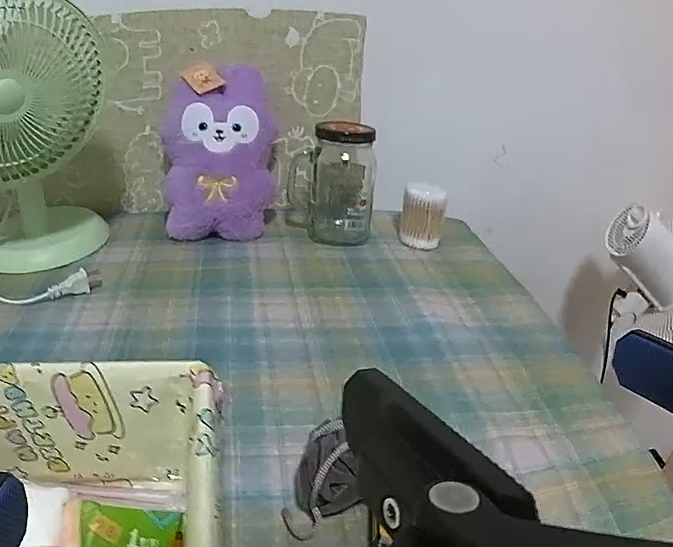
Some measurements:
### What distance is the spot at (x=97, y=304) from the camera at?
approximately 0.454 meters

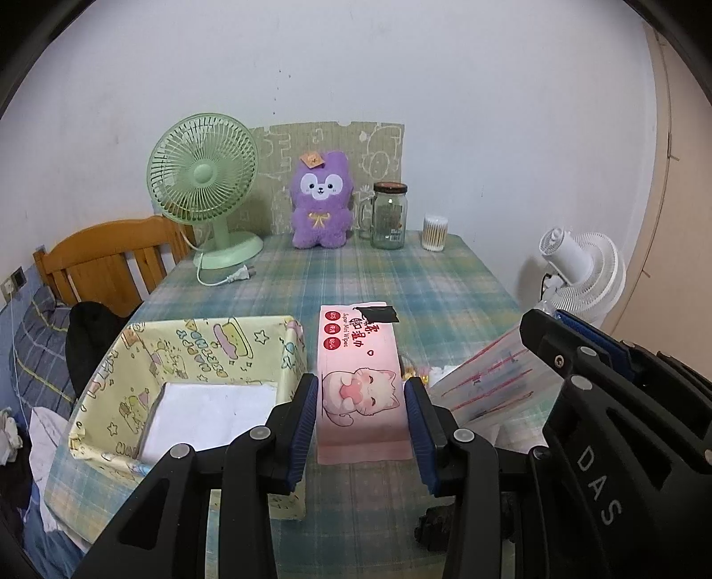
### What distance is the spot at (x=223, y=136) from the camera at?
approximately 0.366 meters

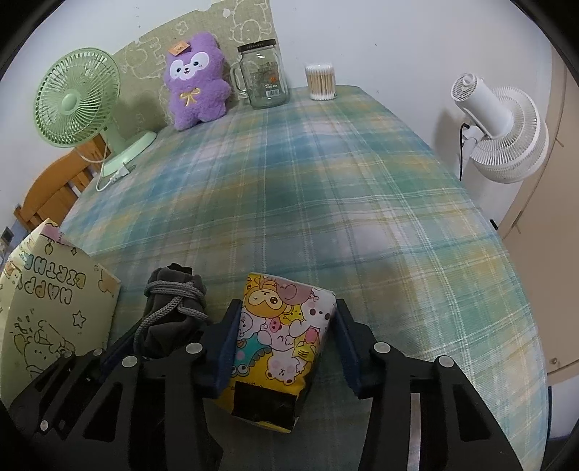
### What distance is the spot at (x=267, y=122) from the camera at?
approximately 0.316 meters

